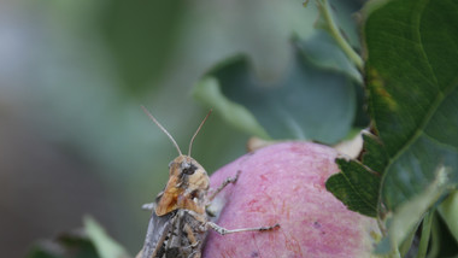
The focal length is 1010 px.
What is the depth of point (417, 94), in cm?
15.7
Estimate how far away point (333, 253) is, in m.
0.171
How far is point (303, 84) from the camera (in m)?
0.251
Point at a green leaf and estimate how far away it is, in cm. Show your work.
Pixel: (285, 98)
Opposite edges: (193, 92), (354, 101)
Size in pixels = sqrt((354 - 193)^2 + (101 - 92)^2) = 161 px
Physical size ≈ 3.8 cm
Distance = focal length * physical size / size in pixels = 1010 * 3.8 / 161 = 23.8 cm
